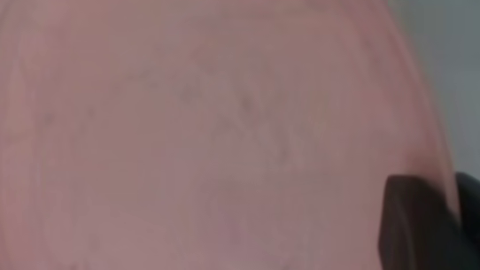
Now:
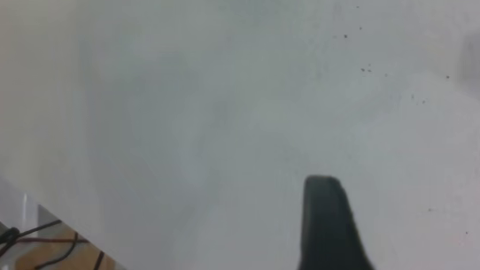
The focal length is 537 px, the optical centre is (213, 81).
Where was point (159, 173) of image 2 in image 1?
out of view
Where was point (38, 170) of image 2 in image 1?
out of view
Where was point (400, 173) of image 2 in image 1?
out of view
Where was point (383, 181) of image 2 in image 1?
out of view
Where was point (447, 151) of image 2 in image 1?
out of view
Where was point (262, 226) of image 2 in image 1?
out of view
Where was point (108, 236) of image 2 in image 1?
out of view
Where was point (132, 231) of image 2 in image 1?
out of view
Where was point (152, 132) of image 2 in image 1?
out of view
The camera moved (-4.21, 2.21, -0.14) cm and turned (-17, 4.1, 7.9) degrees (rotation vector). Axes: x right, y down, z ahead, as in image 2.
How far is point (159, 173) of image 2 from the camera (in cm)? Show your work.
Match in image 1: out of view, so can't triangulate
Depth by eye ≈ 32.4 cm
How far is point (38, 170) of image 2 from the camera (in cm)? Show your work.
Match in image 1: out of view, so can't triangulate
Depth by eye ≈ 40.0 cm
